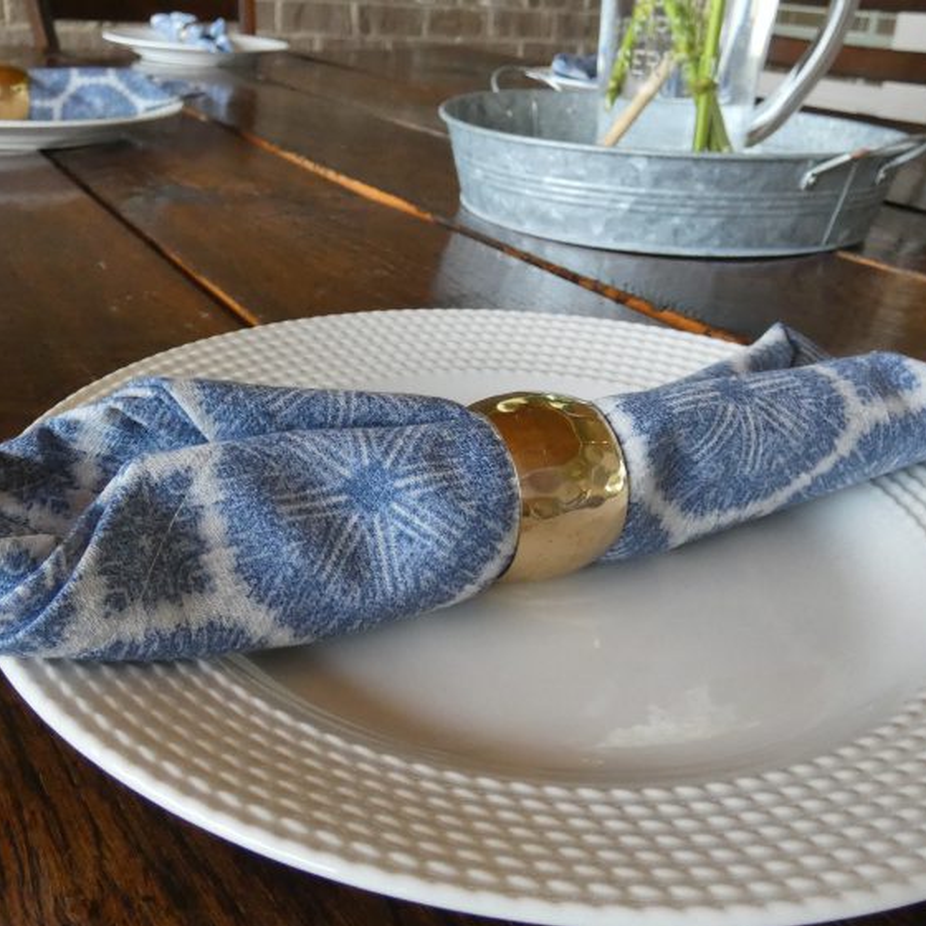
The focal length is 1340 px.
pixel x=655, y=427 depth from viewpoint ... 15.6in.
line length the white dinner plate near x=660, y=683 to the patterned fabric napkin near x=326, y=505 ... 4.0in.
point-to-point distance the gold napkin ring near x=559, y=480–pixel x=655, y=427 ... 1.5in.
